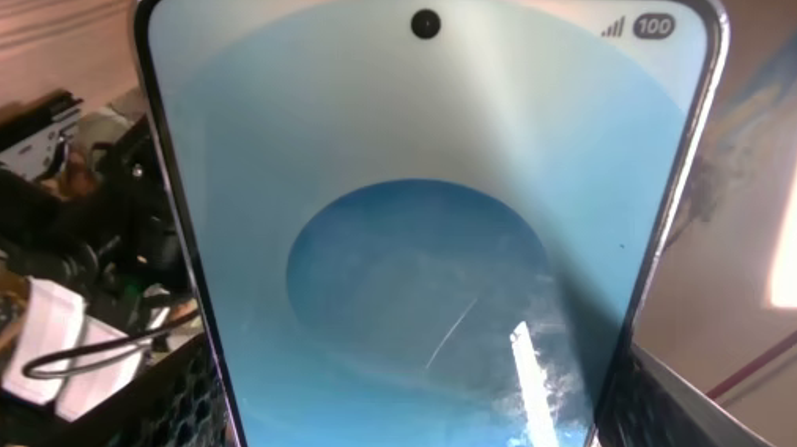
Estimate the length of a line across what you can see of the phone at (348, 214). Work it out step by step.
Real span ≈ 7.0 cm
Edges: (175, 214), (671, 214)
Span in the image = 671 - 175 = 496 px
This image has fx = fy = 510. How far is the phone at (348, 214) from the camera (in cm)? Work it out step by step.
Depth = focal length * real span / span in the image = 510 * 7.0 / 496 = 7.2 cm
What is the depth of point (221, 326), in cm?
8.0
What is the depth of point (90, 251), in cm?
41.8
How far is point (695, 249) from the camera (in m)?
2.25
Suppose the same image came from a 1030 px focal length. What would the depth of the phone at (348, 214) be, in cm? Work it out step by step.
Depth = focal length * real span / span in the image = 1030 * 7.0 / 496 = 14.5 cm
